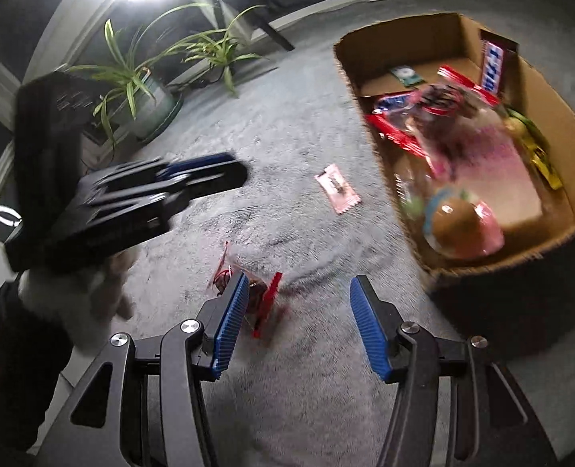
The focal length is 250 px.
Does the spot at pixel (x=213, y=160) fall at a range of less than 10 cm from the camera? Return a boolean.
False

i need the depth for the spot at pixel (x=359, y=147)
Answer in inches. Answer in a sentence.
The camera sees the spot at pixel (x=359, y=147) at a depth of 8 in.

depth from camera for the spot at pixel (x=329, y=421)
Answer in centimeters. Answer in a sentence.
The z-distance from the camera to the spot at pixel (x=329, y=421) is 14 cm.

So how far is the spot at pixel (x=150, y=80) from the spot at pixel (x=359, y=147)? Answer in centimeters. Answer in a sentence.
From the spot at pixel (x=150, y=80) to the spot at pixel (x=359, y=147) it is 44 cm.

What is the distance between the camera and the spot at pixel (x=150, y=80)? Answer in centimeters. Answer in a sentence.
From the viewpoint of this photo, the spot at pixel (x=150, y=80) is 37 cm away.

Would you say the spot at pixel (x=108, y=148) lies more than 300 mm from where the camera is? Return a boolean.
True

